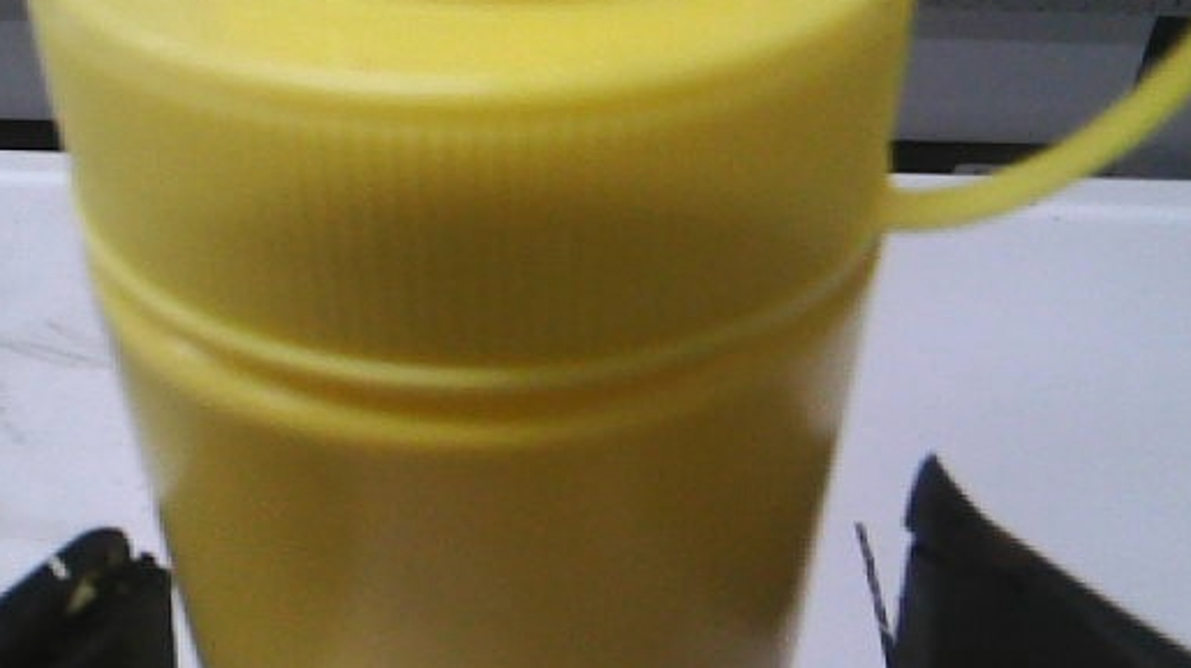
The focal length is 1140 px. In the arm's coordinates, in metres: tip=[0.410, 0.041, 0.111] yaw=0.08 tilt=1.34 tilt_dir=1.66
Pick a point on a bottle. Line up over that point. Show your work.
Bottle: at (477, 79)
Spot straight below the gripper: (533, 602)
Offset right in the image ≈ -0.002 m
Offset up in the image ≈ -0.022 m, after correcting for the viewing angle (in raw pixels, the point is above the landing spot)
Image right, in the arm's axes = (cos(yaw), sin(yaw)) = (cos(0.08), sin(0.08)) = (0.997, 0.080)
Image up, in the arm's axes = (-sin(yaw), cos(yaw)) = (-0.080, 0.997)
Move = offset right · image right + offset up · image up = -0.002 · (0.997, 0.080) + (-0.022) · (-0.080, 0.997) = (0.000, -0.022) m
Target = tip + move = (0.410, 0.041) + (0.000, -0.022) = (0.410, 0.019) m
Length of the move = √(0.000² + (-0.022)²) = 0.022 m
Already lined up (within 0.02 m)? 0.022 ≥ 0.02, so no
